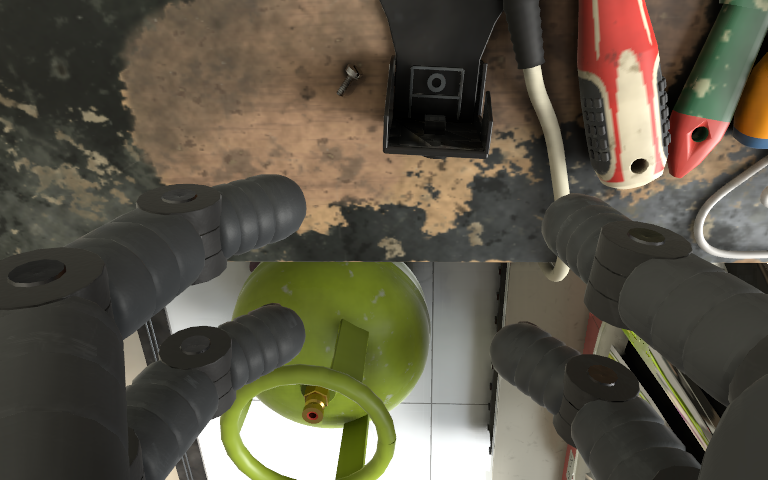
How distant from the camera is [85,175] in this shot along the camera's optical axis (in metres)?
0.271

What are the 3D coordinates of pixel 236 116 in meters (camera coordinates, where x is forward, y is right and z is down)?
(0.253, -0.070, -0.059)

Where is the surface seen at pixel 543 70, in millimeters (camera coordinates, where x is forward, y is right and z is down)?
(236, 70, -75)

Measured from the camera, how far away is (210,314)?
0.833 m

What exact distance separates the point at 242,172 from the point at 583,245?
0.640 ft

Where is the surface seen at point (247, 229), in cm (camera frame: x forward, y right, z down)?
(11.2, -2.9, -0.2)

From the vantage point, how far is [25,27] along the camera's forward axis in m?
0.241

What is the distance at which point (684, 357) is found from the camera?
0.085m

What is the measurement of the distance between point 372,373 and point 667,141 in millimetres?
432

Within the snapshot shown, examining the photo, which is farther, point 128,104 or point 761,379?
point 128,104

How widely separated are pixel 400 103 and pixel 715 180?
0.154 meters

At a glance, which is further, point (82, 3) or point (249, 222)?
point (82, 3)

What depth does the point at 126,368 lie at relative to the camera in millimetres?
891

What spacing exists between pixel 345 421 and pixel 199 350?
1.780 ft

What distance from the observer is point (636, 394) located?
116 mm

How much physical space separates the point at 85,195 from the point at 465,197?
195 millimetres

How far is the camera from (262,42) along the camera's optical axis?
238 mm

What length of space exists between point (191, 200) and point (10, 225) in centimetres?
24.3

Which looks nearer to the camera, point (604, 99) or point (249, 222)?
point (249, 222)

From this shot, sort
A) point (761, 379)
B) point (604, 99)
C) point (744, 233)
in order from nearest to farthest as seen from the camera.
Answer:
point (761, 379) < point (604, 99) < point (744, 233)

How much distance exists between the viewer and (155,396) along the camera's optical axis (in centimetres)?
10.7

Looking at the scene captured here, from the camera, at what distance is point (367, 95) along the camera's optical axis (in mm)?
245

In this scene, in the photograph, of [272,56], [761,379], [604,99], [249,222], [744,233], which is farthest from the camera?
[744,233]
